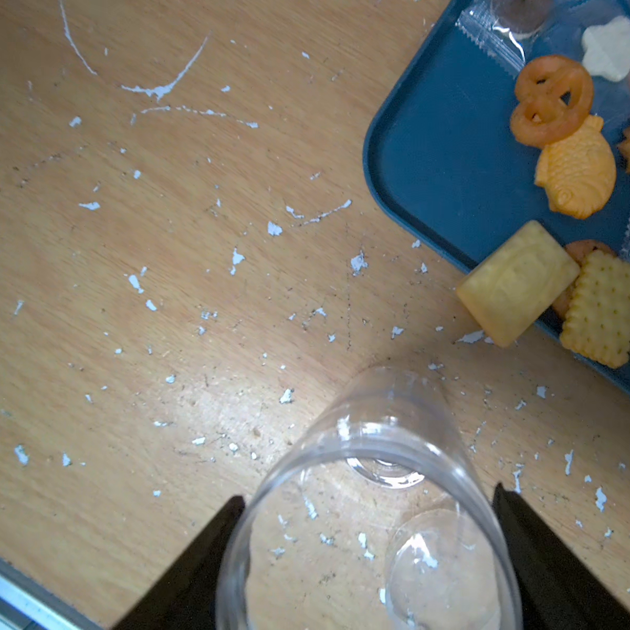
the blue tray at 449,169 range from camera (cm) ... 19.1
pre-approach fingertip alignment for the blue tray (cm) ... 4.3 to the right and 6.7 up
the yellow fish at 575,171 forward separation from the jaw tips along the approach axis (cm) ... 12.4
offset from gripper axis to the yellow fish at 575,171 (cm) ... 10.2 to the right and 6.8 up
